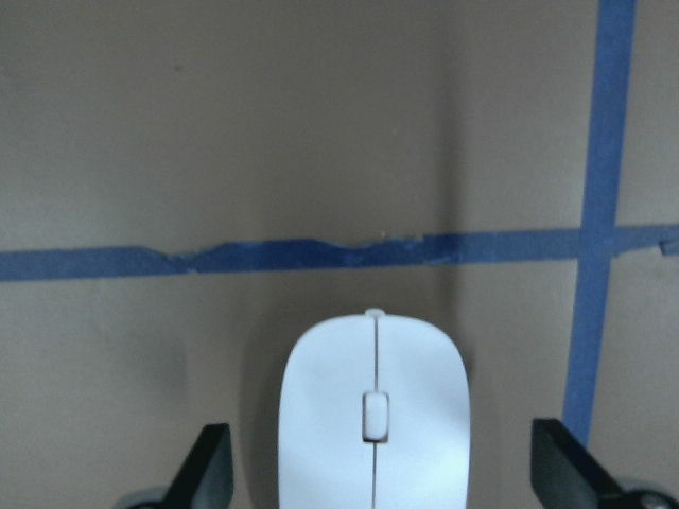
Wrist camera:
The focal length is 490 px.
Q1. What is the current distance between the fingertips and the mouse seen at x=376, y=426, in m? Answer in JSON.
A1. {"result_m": 0.020}

